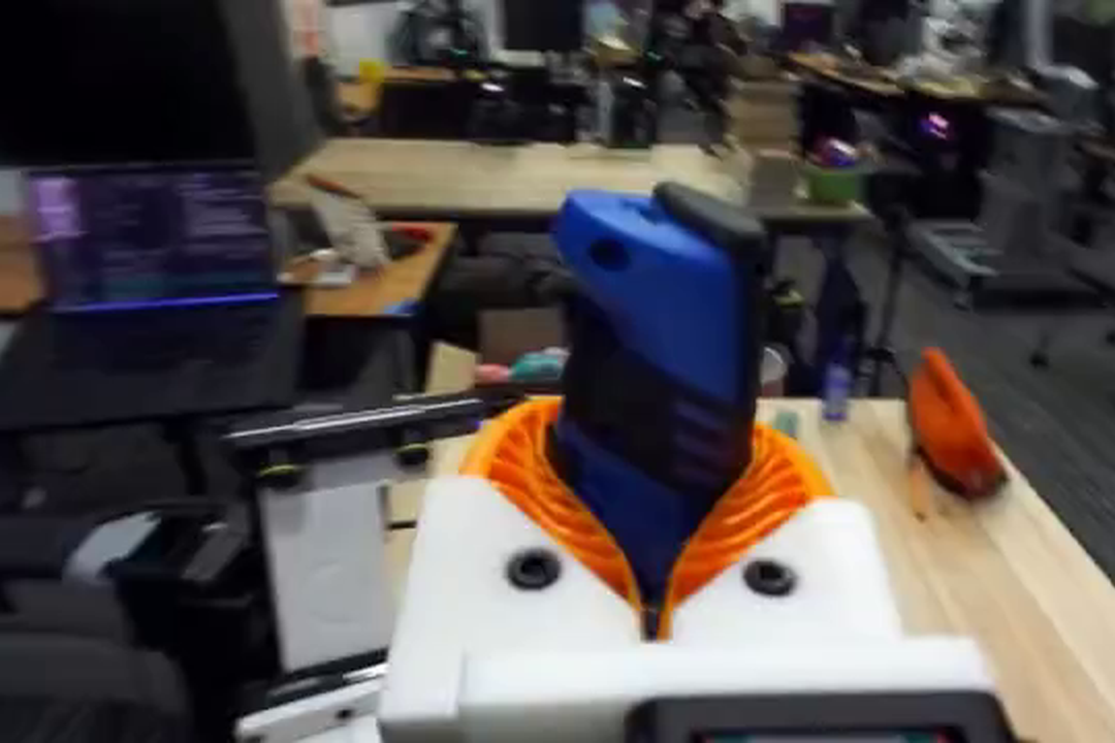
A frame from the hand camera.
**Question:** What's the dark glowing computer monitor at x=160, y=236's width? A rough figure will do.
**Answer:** Somewhere near 19 cm.

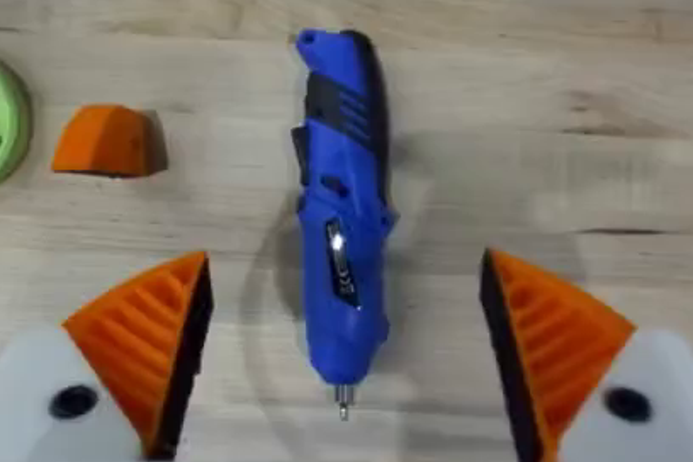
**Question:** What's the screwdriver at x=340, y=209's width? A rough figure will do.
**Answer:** Somewhere near 5 cm.

